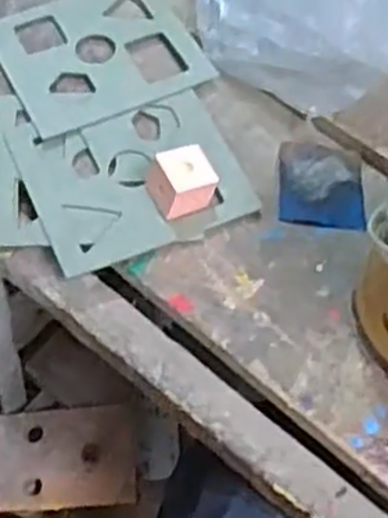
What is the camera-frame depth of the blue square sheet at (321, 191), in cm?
52.8
